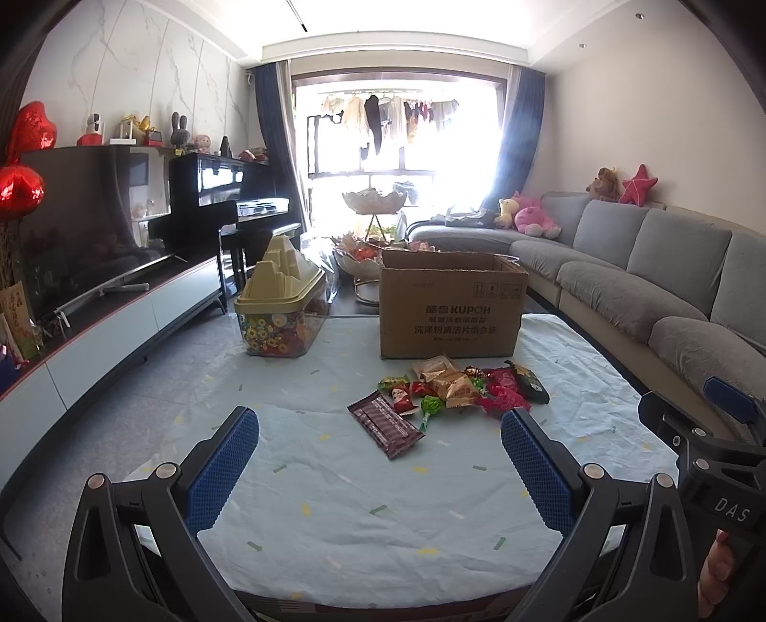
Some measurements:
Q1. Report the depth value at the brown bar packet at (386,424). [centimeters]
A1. Close to 32.2 cm.

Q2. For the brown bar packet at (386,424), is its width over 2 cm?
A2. yes

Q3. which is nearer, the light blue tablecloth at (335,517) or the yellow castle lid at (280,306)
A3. The light blue tablecloth.

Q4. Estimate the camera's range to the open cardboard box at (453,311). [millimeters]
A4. 435 mm or so.

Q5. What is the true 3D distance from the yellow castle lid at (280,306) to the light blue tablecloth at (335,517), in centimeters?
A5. Just about 31.6 cm.

